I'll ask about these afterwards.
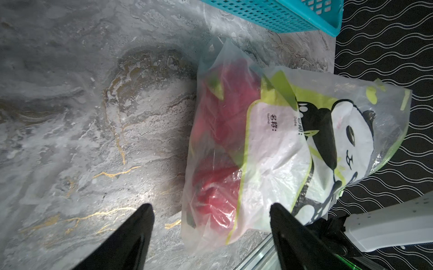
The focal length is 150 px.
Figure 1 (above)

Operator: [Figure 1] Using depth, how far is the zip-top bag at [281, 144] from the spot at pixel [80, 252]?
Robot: 9.1 inches
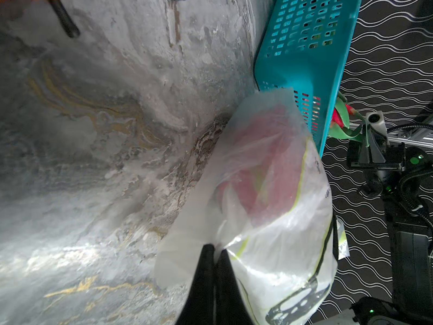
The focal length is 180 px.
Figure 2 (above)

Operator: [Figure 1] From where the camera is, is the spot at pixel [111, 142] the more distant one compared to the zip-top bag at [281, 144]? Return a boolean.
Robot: true
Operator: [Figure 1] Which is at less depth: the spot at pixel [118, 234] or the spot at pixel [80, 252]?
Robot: the spot at pixel [118, 234]
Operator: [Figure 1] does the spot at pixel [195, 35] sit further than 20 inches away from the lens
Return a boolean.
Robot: false
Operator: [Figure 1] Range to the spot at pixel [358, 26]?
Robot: 22.4 inches
